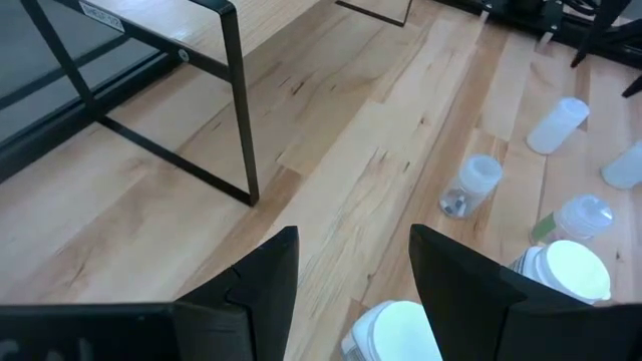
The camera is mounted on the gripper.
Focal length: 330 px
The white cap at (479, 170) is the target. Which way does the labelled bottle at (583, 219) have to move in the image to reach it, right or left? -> left
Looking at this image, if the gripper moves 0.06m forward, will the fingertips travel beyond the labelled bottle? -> No.
